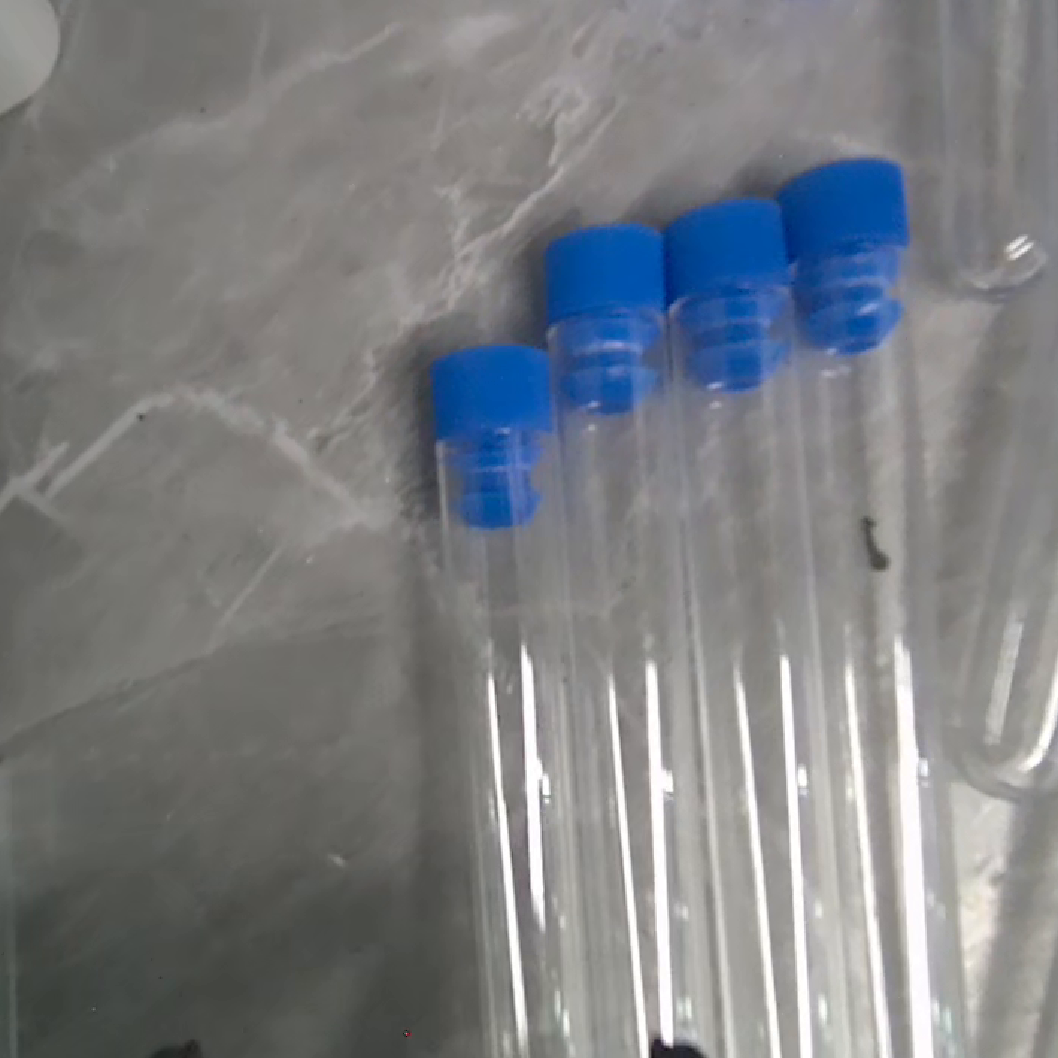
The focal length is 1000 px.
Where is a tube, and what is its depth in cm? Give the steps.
Pixel: (849, 230)
Endpoints: (828, 791), (937, 783)
Size in pixels = sqrt((937 - 828)^2 + (791 - 783)^2) = 109 px
Real size ≈ 1.4 cm
Depth = focal length * real size / size in pixels = 1000 * 1.4 / 109 = 12.8 cm
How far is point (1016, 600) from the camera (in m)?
0.132
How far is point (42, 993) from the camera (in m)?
0.134
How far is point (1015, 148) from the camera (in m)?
0.137
